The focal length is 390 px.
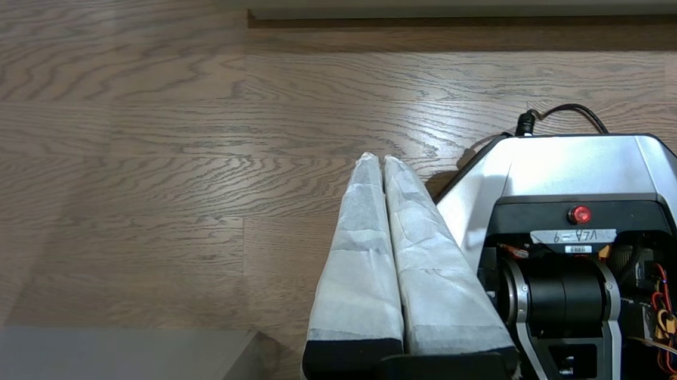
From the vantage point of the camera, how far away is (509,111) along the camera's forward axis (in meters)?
0.836

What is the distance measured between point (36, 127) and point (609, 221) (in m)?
1.133

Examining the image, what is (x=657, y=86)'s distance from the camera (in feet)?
2.706

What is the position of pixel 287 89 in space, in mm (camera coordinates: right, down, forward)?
(-113, -223, 858)

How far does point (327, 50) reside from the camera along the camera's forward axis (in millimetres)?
857

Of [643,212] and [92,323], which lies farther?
[92,323]

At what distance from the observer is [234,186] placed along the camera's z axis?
2.783 feet

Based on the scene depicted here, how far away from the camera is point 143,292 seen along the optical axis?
834mm

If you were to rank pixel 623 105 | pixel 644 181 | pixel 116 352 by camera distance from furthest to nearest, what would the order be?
pixel 623 105 > pixel 116 352 > pixel 644 181

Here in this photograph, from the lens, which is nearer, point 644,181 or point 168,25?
point 644,181

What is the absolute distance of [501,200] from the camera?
587 millimetres

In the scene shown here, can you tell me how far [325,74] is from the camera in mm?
855

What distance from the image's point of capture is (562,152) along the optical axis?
584 mm

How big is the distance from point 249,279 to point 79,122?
0.511 m

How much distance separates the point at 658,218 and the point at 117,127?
1.029m

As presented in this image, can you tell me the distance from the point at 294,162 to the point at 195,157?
0.714ft

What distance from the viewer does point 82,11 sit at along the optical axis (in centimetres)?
87.9

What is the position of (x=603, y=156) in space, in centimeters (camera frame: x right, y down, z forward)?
(40.5, -5.1, 58.1)

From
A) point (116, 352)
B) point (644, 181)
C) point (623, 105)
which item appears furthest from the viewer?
point (623, 105)

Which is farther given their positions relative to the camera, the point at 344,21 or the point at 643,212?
the point at 344,21

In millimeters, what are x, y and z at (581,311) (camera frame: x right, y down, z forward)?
(388, 194, 609)

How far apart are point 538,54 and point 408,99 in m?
0.302

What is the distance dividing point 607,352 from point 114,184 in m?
0.981
